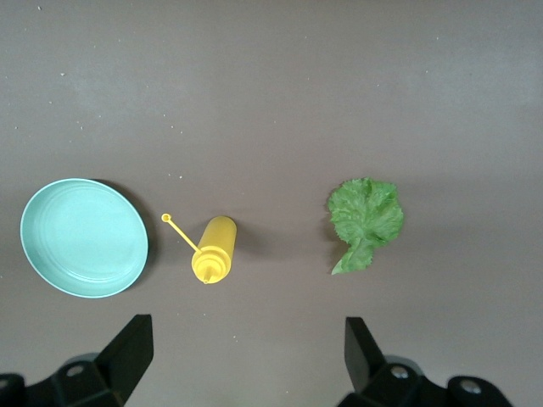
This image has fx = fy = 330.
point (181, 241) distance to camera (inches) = 21.2
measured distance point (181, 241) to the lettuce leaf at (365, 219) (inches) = 11.8
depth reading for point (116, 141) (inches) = 19.7
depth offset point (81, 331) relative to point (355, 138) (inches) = 3.2
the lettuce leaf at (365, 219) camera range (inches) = 20.3
